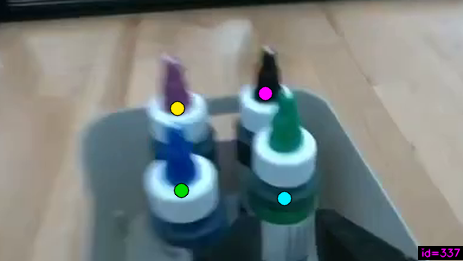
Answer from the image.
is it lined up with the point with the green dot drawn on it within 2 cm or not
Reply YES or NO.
NO

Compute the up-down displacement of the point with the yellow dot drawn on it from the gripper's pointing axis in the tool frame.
In the gripper's frame, the point with the yellow dot drawn on it sits relative to its pointing line, up or down, at 1.3 cm up.

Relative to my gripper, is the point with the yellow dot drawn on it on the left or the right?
From the hand's current position, the point with the yellow dot drawn on it is to the left.

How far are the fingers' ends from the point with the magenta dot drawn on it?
The Euclidean distance from the gripper fingertips to the point with the magenta dot drawn on it is 9.1 cm.

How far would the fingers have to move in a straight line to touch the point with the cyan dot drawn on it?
The Euclidean distance from the gripper fingertips to the point with the cyan dot drawn on it is 6.2 cm.

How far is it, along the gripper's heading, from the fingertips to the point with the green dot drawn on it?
Measured along the approach axis, the fingertips are short of the point with the green dot drawn on it by 4.2 cm.

